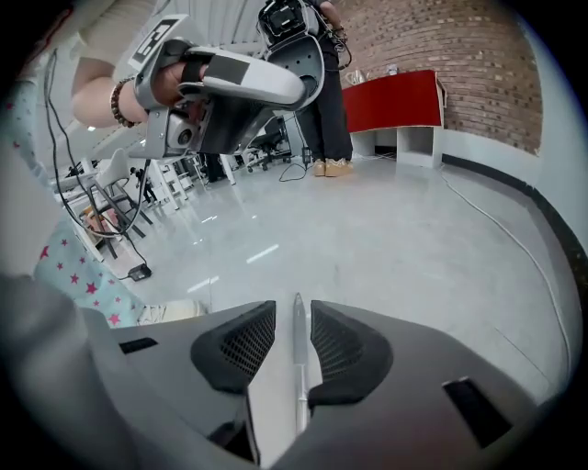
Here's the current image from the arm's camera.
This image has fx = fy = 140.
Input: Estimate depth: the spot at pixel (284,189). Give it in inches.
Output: 33.0 in
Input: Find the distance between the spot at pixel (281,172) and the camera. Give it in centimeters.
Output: 136.5 cm
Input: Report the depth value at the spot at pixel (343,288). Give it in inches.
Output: 9.6 in
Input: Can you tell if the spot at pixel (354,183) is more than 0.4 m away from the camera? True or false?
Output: true
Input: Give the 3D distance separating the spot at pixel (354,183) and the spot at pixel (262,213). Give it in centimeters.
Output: 50.5 cm
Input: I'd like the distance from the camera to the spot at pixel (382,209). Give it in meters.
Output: 0.424 m
